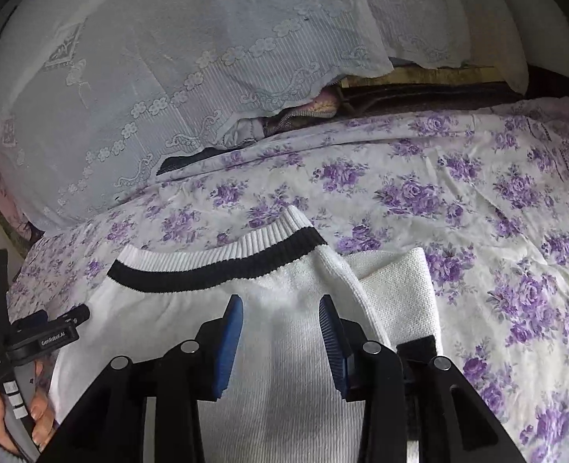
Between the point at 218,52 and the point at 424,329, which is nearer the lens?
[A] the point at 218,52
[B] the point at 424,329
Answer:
B
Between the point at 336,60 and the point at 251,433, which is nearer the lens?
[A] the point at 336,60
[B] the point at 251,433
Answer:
B
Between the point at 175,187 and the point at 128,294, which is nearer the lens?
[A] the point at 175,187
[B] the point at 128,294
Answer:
B
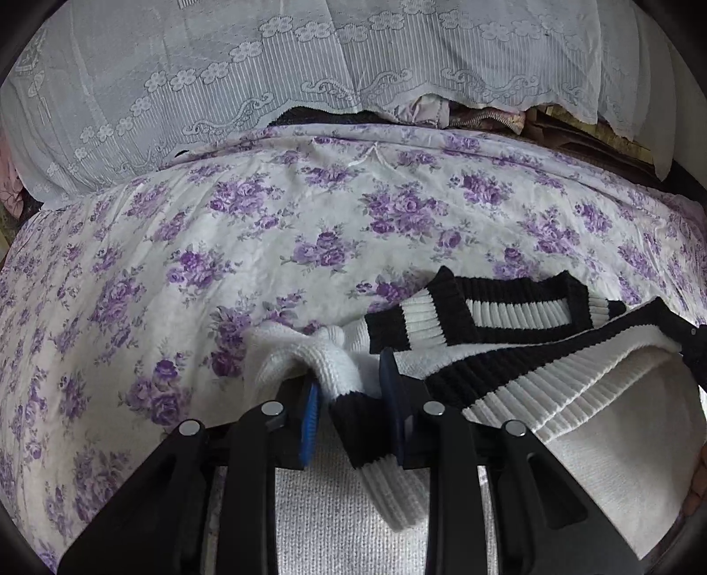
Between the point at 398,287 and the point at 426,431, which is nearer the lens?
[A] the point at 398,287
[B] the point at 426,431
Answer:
B
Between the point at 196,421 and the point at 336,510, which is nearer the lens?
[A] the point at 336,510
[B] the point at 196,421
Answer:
B
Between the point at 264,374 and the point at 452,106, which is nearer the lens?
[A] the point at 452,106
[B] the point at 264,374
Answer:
B
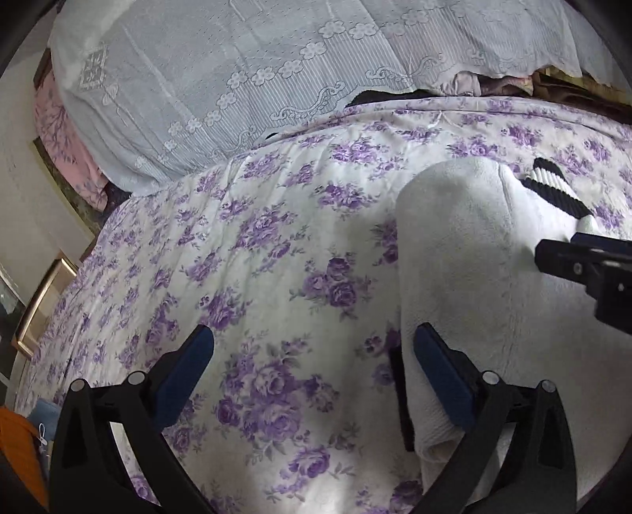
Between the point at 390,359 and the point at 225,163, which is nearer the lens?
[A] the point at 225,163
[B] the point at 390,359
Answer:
B
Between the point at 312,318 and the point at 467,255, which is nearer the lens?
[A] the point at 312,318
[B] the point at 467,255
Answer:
B
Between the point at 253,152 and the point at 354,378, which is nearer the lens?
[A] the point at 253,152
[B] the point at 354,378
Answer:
B
